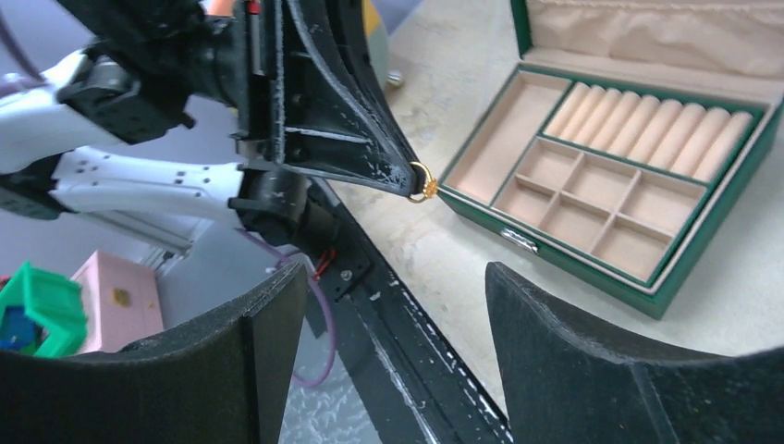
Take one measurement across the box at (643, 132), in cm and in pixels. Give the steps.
Actual size ≈ 22.7 cm
Endpoints: (508, 78), (752, 176)
Size in the image = √((752 − 508)² + (176 − 78)²) = 263 px
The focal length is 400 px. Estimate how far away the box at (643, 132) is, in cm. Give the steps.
Distance from the camera = focal length × actual size / size in the image = 400 × 22.7 / 263 = 34.5 cm
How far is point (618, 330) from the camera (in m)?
0.084
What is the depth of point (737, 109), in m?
0.295
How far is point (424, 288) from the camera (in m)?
0.449
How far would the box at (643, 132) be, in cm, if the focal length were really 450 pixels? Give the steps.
Distance from the camera = focal length × actual size / size in the image = 450 × 22.7 / 263 = 38.8 cm
